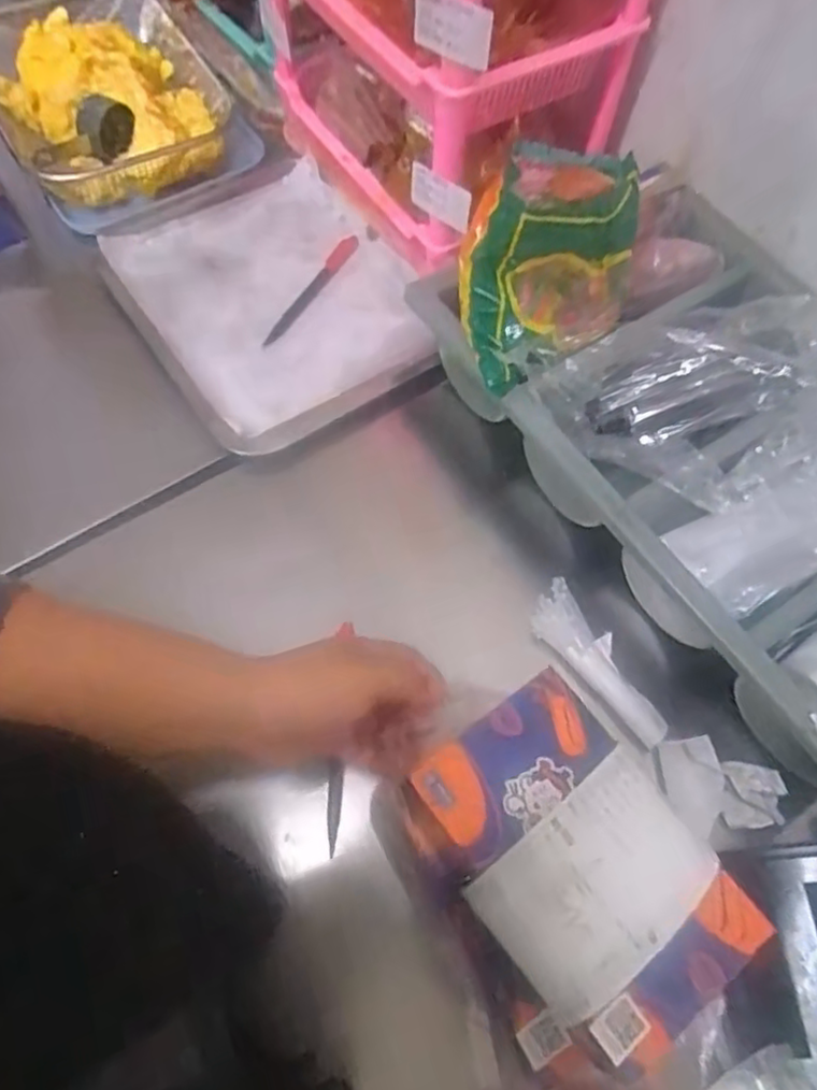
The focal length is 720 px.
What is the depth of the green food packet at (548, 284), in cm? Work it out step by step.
Opposite edges: (518, 141), (516, 386)
Actual span: about 17.0 cm
Span in the image = sqrt((518 - 516)^2 + (386 - 141)^2) = 245 px
Depth = focal length * actual span / span in the image = 720 * 17.0 / 245 = 50.0 cm
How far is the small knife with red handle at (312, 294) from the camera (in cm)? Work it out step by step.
Opposite edges: (356, 236), (264, 348)
Actual span: about 13.1 cm
Span in the image = sqrt((356 - 264)^2 + (348 - 236)^2) = 145 px
Depth = focal length * actual span / span in the image = 720 * 13.1 / 145 = 65.0 cm
